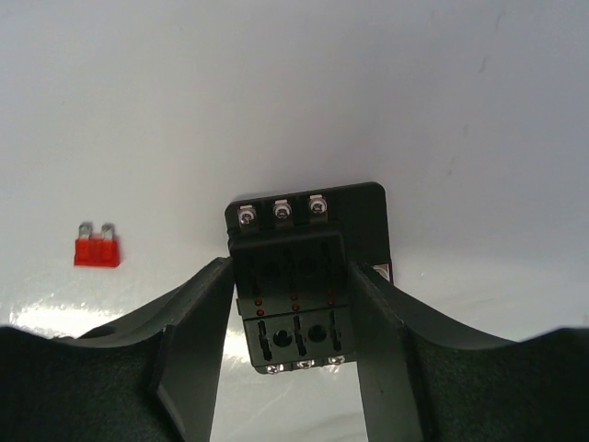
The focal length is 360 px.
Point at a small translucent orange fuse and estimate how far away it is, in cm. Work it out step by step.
Location: (97, 250)
Opposite edges: (75, 243), (119, 245)
Size in pixels = sqrt((119 - 75)^2 + (245 - 243)^2) = 44 px
True size ≈ 1.9 cm
Depth = focal length * true size / size in pixels = 360 * 1.9 / 44 = 15.5 cm
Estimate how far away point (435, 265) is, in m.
0.170
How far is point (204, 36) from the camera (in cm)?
14.5
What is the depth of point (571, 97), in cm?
15.4
